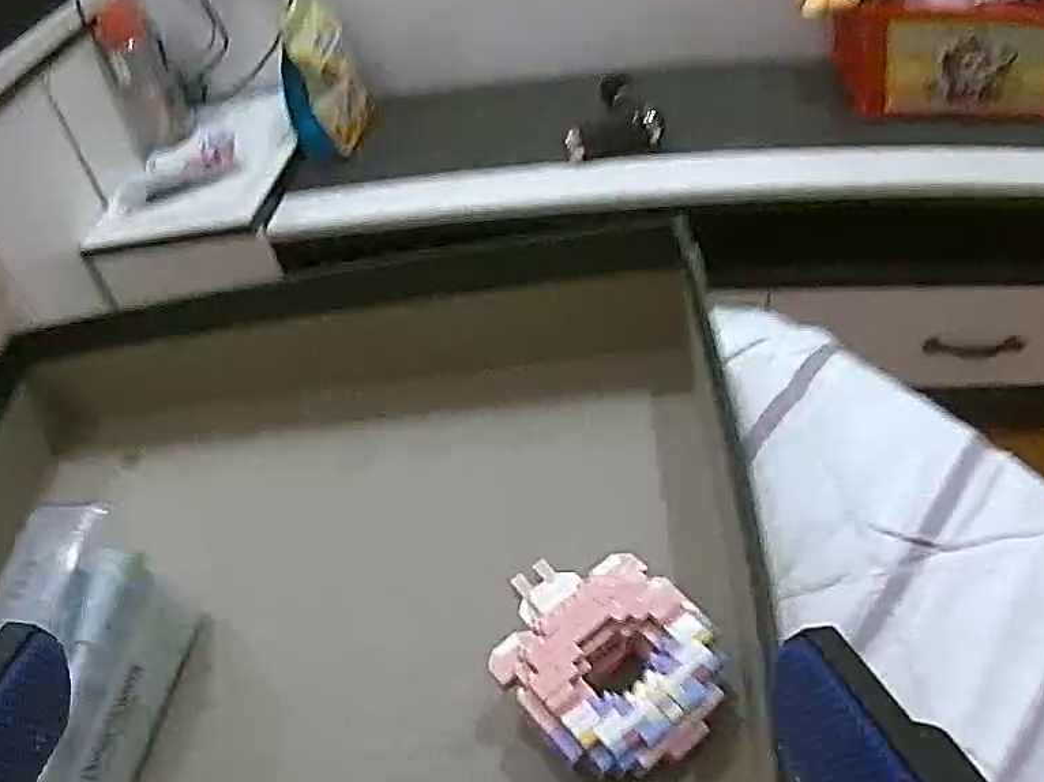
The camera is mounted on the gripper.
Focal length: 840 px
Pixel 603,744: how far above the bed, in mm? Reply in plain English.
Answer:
Relative to the bed, the height of pixel 603,744 is 26 millimetres.
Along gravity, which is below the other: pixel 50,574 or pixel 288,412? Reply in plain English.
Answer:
Of pixel 50,574 and pixel 288,412, pixel 288,412 is lower.
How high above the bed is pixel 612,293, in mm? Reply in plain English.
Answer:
Relative to the bed, the height of pixel 612,293 is 29 millimetres.
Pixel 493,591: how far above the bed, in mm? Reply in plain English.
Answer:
Relative to the bed, the height of pixel 493,591 is 0 millimetres.
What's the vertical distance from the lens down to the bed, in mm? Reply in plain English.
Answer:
The lens's height over the bed is 222 millimetres.
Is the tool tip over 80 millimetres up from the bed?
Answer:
Yep
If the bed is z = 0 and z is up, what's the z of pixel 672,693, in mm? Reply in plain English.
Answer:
Pixel 672,693 is 26 millimetres above the bed.
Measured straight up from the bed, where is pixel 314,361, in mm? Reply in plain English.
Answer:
Relative to the bed, the height of pixel 314,361 is 17 millimetres.
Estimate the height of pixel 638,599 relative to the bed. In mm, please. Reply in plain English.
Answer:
Measured up from the bed, pixel 638,599 is at 28 millimetres.
